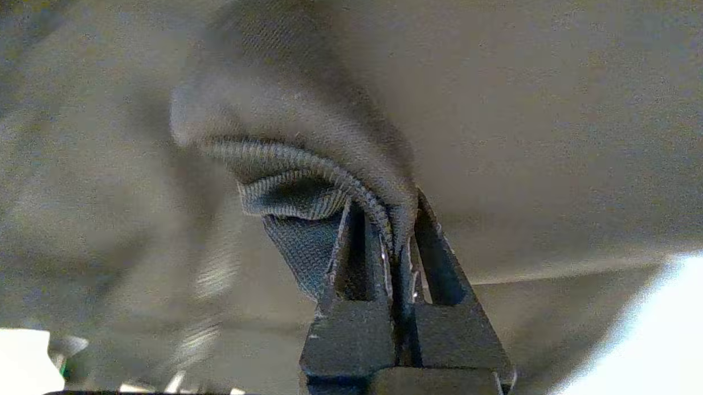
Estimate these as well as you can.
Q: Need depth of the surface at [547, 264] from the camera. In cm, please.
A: 15.9 cm.
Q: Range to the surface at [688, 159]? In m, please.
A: 0.134 m.
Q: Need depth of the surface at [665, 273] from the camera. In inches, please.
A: 6.4 in.
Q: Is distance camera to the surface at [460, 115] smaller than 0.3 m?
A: Yes.
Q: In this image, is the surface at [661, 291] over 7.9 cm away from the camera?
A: Yes.
